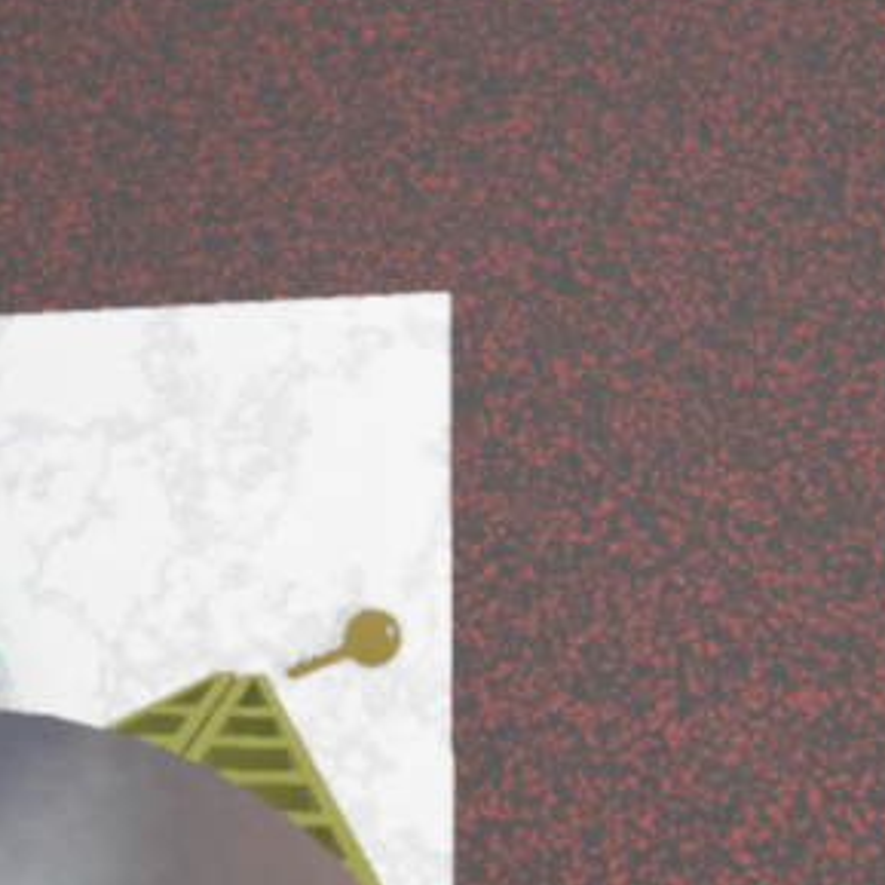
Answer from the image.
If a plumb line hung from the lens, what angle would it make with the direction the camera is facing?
around 16 deg

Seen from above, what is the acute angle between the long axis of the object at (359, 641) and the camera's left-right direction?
around 38 deg

